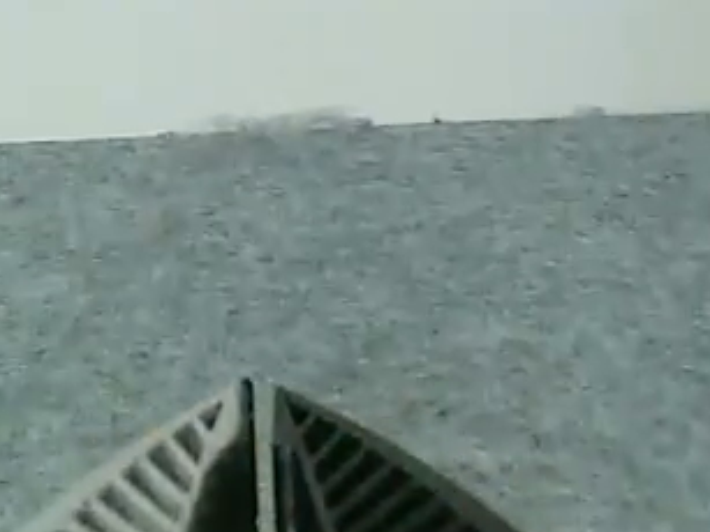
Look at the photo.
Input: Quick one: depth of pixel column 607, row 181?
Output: Looks like 41.8 cm.
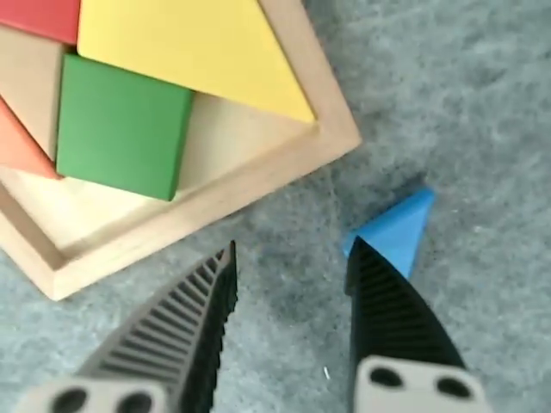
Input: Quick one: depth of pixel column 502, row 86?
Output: Looks like 12.1 cm.
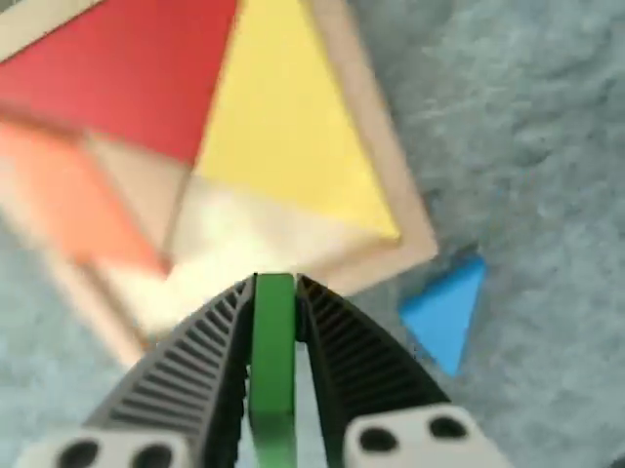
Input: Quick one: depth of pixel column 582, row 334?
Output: Looks like 17.5 cm.
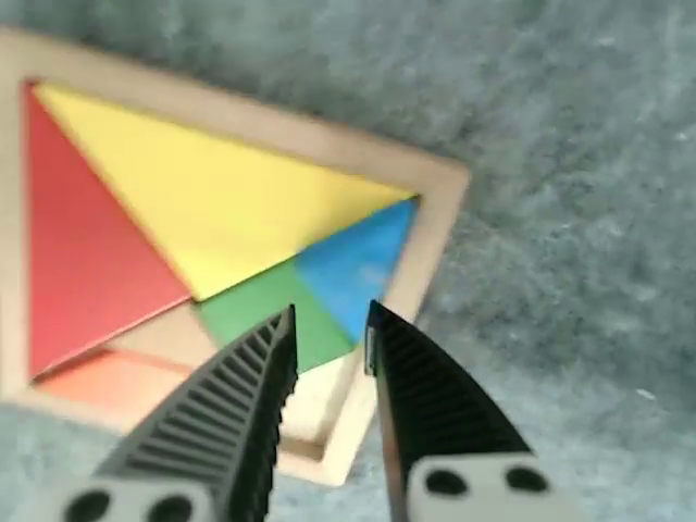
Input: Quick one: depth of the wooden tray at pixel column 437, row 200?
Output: Looks like 13.1 cm.
